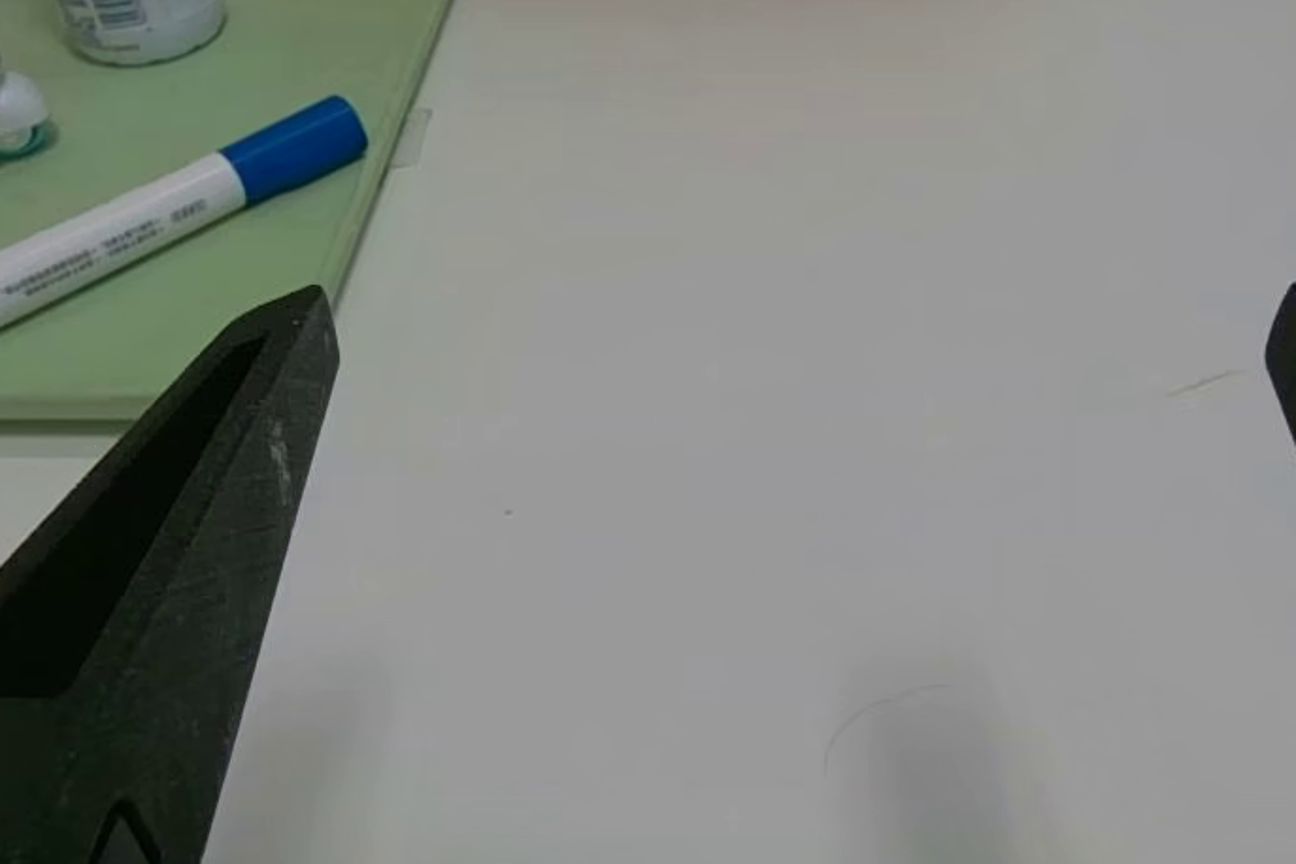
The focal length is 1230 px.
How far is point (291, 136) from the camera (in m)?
0.32
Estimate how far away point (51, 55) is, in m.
0.39
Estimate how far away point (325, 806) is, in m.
0.20
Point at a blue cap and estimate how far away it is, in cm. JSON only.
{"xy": [310, 146], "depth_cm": 32.5}
